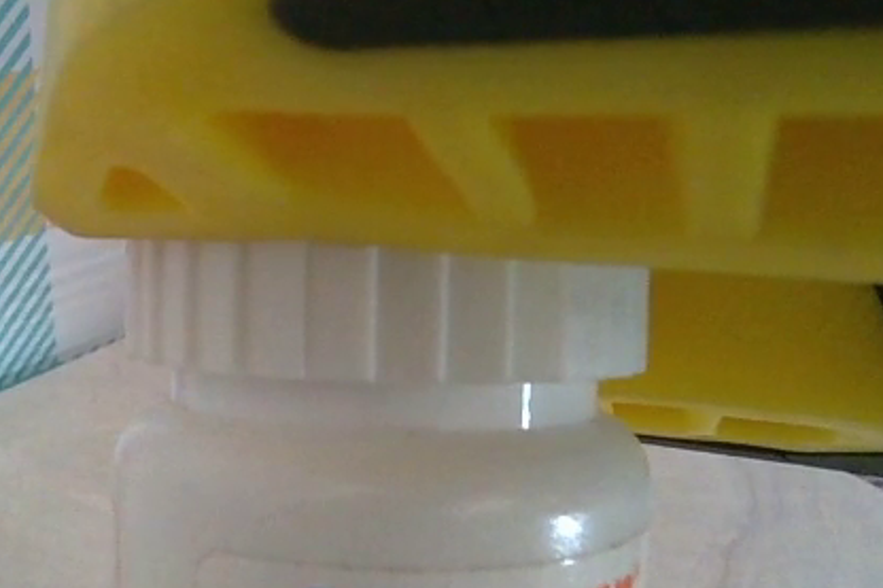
Measured end to end, the cap seen at column 310, row 313 is approximately 3.9 centimeters.
The segment joining the white bottle seen at column 381, row 499 and the cap seen at column 310, row 313 has a length of 1.3 centimeters.
